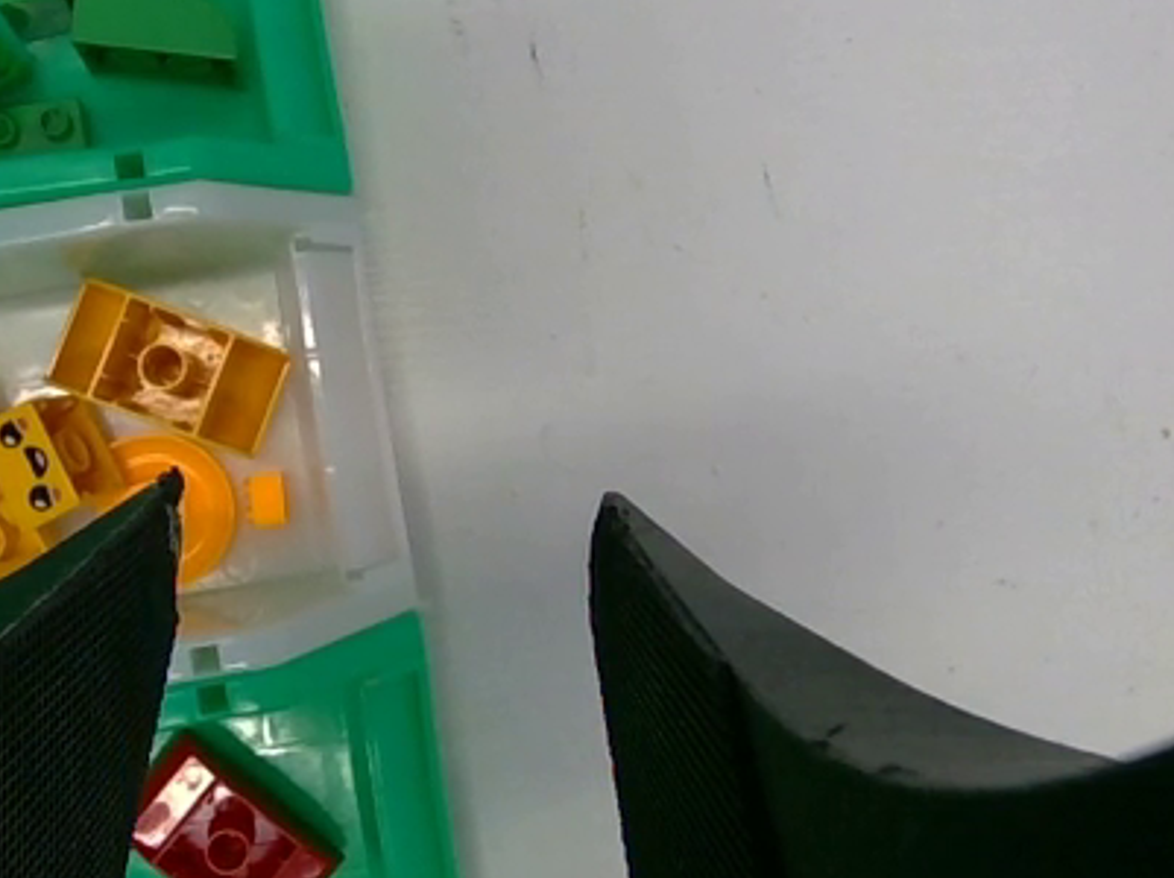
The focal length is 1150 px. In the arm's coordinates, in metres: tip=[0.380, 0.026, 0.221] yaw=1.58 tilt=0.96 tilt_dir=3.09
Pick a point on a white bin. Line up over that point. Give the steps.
White bin: at (361, 455)
Where the gripper would land: (354, 482)
Offset right in the image ≈ 0.002 m
Offset up in the image ≈ 0.007 m
Image right, in the arm's axes = (cos(yaw), sin(yaw)) = (cos(1.58), sin(1.58)) = (-0.009, 1.000)
Image up, in the arm's axes = (-sin(yaw), cos(yaw)) = (-1.000, -0.009)
Move = offset right * image right + offset up * image up = 0.002 * (-0.009, 1.000) + 0.007 * (-1.000, -0.009) = (-0.007, 0.002) m
Target = tip + move = (0.380, 0.026) + (-0.007, 0.002) = (0.373, 0.028) m
Length of the move = sqrt((-0.007)^2 + 0.002^2) = 0.007 m
Lined up to begin with (within 0.02 m)? 0.007 < 0.02, so yes
